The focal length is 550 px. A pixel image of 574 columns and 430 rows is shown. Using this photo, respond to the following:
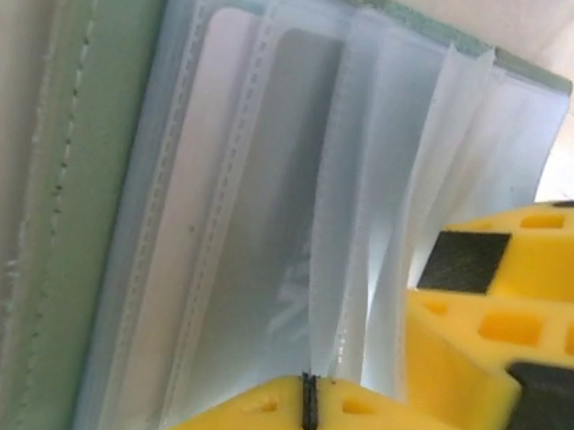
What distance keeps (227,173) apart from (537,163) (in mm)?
130

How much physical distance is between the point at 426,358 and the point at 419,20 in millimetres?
67

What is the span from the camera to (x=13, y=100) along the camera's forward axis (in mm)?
64

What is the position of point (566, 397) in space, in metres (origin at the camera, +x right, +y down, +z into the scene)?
(0.038, 0.025, 0.071)

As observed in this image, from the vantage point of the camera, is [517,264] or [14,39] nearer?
[14,39]

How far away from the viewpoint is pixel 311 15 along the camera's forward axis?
85 millimetres

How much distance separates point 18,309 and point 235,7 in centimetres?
5.1

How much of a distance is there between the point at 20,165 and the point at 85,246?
0.050 ft

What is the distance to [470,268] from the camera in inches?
5.13

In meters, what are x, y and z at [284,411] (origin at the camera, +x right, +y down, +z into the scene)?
(0.000, 0.028, 0.078)

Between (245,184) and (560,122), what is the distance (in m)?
0.14

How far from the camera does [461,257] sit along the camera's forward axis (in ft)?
0.43

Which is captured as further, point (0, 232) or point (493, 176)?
point (493, 176)

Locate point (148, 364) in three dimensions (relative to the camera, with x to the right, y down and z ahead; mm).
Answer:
(-22, 24, 89)

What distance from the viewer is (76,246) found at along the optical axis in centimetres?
7.7

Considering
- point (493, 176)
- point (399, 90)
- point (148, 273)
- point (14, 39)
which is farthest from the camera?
point (493, 176)

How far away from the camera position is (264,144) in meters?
0.09

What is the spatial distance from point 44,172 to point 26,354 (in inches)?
1.12

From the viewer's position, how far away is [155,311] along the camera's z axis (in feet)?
0.28

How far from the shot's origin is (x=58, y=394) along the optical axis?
0.09 metres

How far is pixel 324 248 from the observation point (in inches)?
4.16

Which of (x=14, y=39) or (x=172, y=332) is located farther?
(x=172, y=332)

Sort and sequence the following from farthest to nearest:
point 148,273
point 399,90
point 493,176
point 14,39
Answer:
point 493,176, point 399,90, point 148,273, point 14,39
